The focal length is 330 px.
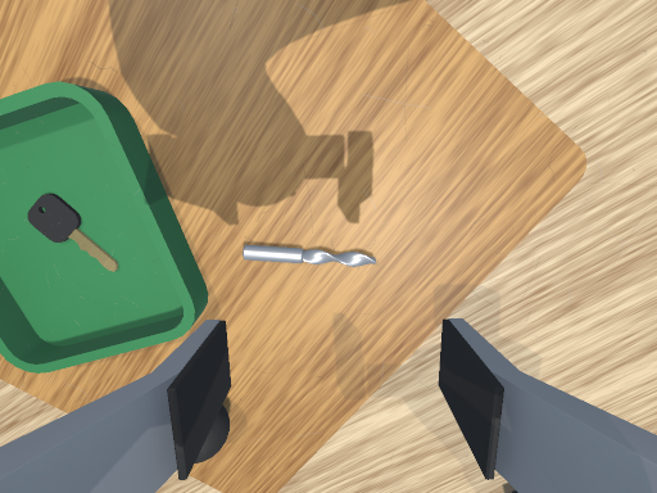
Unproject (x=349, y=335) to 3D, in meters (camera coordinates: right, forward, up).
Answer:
(0.015, 0.225, -0.062)

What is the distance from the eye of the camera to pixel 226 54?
0.17 meters

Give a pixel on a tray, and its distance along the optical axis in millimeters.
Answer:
(64, 279), 209 millimeters

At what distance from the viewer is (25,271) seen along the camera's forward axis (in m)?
0.21

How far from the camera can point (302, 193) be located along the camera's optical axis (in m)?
0.20

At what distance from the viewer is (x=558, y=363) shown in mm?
233

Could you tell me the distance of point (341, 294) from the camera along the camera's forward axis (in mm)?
216

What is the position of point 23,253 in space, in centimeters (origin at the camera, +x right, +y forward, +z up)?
(-19.1, 20.4, -0.4)

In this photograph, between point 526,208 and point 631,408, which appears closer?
point 526,208

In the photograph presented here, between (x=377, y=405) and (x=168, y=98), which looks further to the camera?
(x=377, y=405)

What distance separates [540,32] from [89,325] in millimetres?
323

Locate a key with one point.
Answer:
(66, 226)

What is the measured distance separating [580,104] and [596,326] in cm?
14.7

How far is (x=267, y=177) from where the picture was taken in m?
0.19

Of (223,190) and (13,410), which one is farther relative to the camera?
(13,410)

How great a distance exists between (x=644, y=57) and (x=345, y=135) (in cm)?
16.4

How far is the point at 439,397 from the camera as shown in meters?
0.24

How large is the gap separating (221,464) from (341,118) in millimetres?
274

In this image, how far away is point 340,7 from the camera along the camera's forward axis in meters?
0.17
